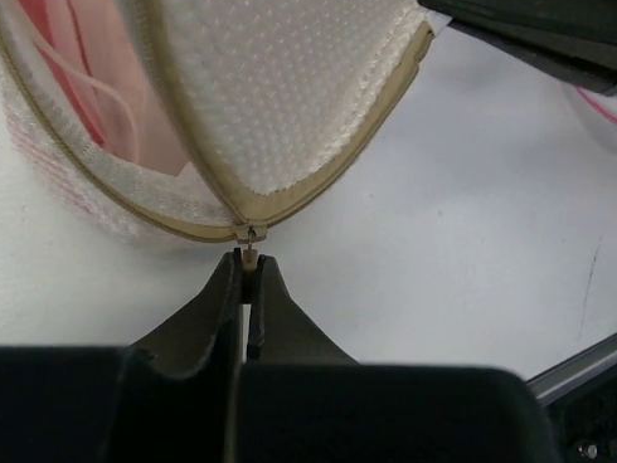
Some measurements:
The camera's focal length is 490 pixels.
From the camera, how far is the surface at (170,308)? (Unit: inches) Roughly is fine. 10
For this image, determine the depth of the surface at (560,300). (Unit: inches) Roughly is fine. 16
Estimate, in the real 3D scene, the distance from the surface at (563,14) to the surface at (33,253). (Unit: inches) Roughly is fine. 9
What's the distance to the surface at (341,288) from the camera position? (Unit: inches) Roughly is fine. 12
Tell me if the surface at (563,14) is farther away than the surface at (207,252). no
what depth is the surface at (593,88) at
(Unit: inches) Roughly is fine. 8
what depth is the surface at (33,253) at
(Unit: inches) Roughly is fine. 9
